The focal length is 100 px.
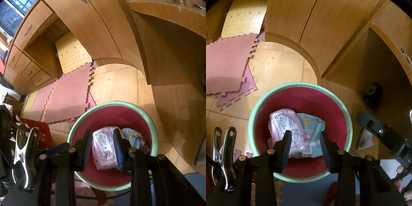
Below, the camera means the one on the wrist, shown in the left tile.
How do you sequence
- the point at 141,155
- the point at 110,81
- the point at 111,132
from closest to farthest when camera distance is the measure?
the point at 141,155 → the point at 111,132 → the point at 110,81

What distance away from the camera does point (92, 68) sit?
858mm

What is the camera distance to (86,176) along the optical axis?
212 millimetres

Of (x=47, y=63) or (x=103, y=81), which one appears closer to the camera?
(x=103, y=81)

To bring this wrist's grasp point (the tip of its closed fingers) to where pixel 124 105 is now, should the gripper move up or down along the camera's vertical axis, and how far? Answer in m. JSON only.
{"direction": "up", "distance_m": 0.036}

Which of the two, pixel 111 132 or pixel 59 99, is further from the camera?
pixel 59 99

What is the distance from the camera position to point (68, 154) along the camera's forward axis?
0.069 metres

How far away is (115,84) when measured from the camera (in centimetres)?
64.3

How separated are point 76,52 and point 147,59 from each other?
34.08 inches

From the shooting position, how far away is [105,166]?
284 millimetres

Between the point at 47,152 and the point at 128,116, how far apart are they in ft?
0.769

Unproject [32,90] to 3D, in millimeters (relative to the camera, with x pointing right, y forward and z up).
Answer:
(-1304, 1451, 246)

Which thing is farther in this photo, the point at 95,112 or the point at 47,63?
the point at 47,63

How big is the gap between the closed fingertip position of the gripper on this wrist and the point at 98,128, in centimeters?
23.5

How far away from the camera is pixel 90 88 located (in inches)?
29.42

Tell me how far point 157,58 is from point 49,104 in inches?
40.46

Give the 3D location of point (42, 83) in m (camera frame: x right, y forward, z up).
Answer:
(-0.885, 1.210, 0.291)

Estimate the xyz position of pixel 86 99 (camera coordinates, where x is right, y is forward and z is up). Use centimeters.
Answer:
(-11.9, 67.6, 2.2)

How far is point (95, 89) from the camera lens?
0.716 metres

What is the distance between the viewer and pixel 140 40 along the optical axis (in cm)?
22.4

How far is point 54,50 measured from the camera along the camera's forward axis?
1.019m

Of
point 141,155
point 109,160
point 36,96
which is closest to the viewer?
point 141,155

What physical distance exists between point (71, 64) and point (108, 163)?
1.040m

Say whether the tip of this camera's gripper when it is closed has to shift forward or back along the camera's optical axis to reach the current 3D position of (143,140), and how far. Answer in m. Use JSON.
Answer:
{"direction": "forward", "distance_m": 0.133}

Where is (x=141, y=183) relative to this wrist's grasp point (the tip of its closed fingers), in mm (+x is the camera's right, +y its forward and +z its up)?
(22, -86, -9)

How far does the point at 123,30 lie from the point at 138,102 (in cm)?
37.3

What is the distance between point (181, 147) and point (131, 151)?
292 mm
